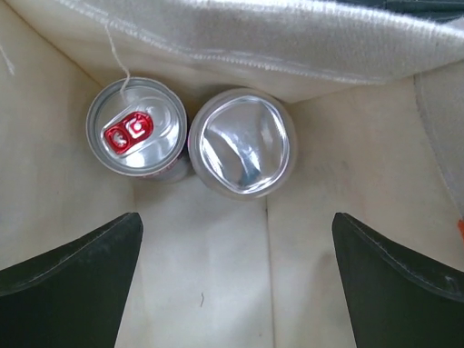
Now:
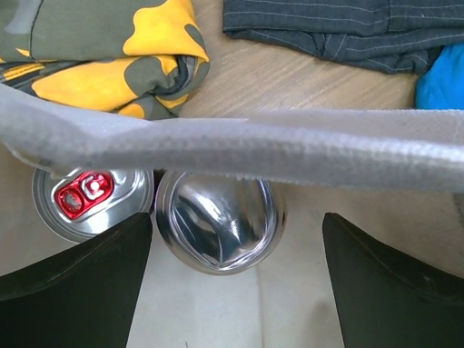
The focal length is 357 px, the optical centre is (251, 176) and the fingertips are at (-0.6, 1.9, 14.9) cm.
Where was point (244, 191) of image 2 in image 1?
[264, 129]
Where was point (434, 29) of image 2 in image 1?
[426, 12]
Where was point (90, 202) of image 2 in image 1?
[133, 140]
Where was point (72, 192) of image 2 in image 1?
[118, 131]
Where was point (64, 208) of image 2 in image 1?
[112, 144]
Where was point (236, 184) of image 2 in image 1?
[257, 123]
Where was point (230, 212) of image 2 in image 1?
[251, 143]
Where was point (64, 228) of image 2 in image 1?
[111, 162]
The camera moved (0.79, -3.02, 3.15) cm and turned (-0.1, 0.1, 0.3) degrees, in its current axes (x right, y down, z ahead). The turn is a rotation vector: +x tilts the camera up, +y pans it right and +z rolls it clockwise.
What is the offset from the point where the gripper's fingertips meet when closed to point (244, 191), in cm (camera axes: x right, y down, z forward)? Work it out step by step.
In image 1: (264, 129)
Lens distortion: small
With the camera's turn undone = (264, 129) rotated by (0.1, -0.1, -0.3) degrees = (263, 128)
Disparity in y = 128 - 191 = -63 px
Pixels from centre = 128 - 176 = -48 px
Depth = (focal length * move down - pixels from centre * move ahead) / disparity = (357 * (-3.02) - (-48) * 3.15) / (-63) = (-1078.14 - (-151.2)) / (-63) = -926.94 / (-63) = 14.7 cm
Right of the camera = (x - centre x) * depth / focal length = (244 - 251) * 14.7 / 357 = -0.3 cm
Down from the camera = (y - centre y) * depth / focal length = (191 - 176) * 14.7 / 357 = 0.6 cm
Offset = (right, down, depth) - fingertips = (-0.3, 0.6, 14.7) - (-0.6, 1.9, 14.9) = (0.3, -1.3, -0.2) cm
Between the fingers? maybe
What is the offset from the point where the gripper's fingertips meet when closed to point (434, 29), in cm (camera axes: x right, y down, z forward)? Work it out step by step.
In image 1: (426, 12)
Lens distortion: small
With the camera's turn undone = (426, 12) rotated by (0.1, -0.1, -0.3) degrees = (425, 10)
Disparity in y = 10 - 29 = -19 px
Pixels from centre = 10 - 176 = -166 px
Depth = (focal length * move down - pixels from centre * move ahead) / disparity = (357 * (-3.02) - (-166) * 3.15) / (-19) = (-1078.14 - (-522.9)) / (-19) = -555.24 / (-19) = 29.2 cm
Right of the camera ~ 15.2 cm
Down from the camera ~ -12.3 cm
Offset = (right, down, depth) - fingertips = (15.2, -12.3, 29.2) - (-0.6, 1.9, 14.9) = (15.8, -14.2, 14.3) cm
Between the fingers? no
